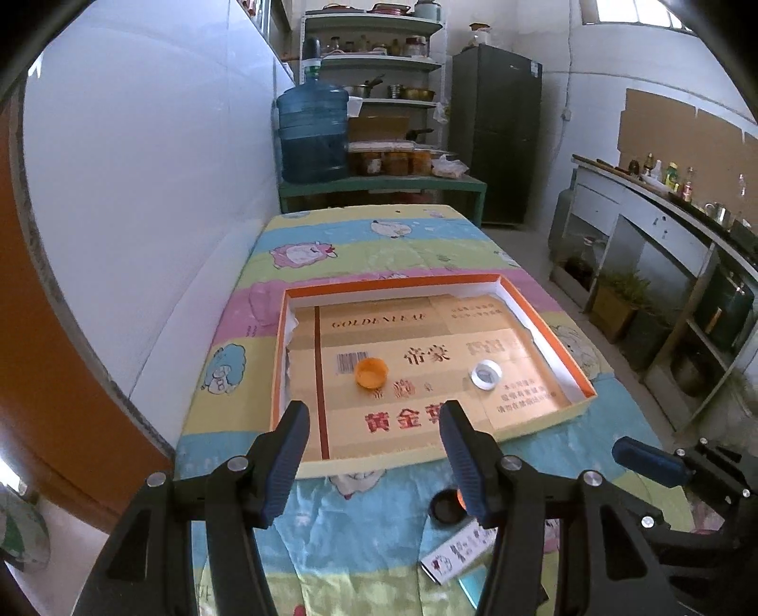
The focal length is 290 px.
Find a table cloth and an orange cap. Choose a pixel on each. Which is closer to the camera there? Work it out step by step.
Table cloth: pixel (359, 247), depth ≈ 52.0 cm
Orange cap: pixel (371, 372), depth ≈ 27.4 cm
Compare the depths: 27.4 < 52.0
Closer: orange cap
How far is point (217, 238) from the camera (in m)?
0.373
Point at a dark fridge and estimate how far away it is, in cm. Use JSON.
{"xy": [498, 127], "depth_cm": 158.9}
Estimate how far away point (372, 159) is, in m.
0.976
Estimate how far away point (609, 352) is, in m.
1.020
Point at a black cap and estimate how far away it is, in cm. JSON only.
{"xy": [445, 506], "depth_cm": 17.9}
